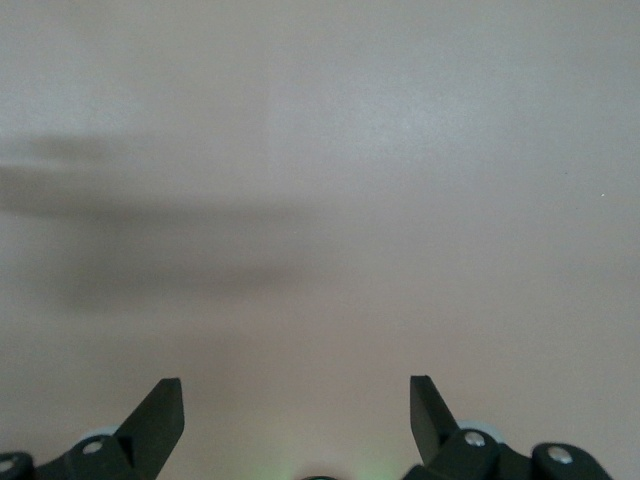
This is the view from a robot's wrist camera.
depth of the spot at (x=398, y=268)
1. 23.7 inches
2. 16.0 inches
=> 1
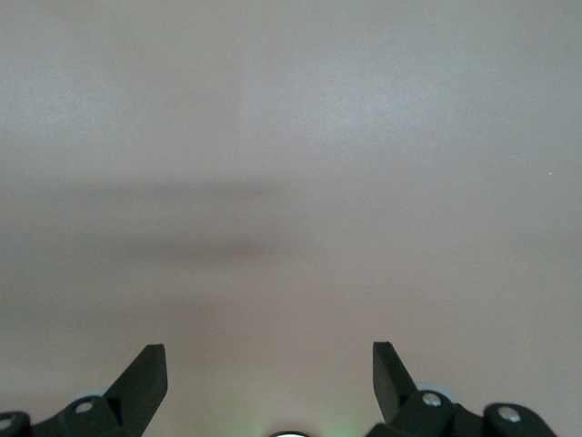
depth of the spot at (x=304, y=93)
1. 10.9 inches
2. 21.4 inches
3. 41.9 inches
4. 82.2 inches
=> 2
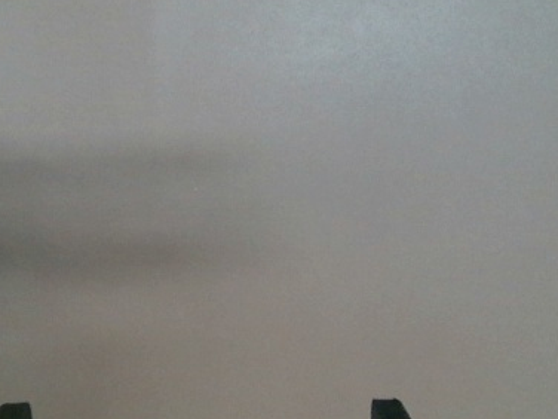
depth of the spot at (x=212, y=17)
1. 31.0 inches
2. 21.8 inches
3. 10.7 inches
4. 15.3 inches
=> 2
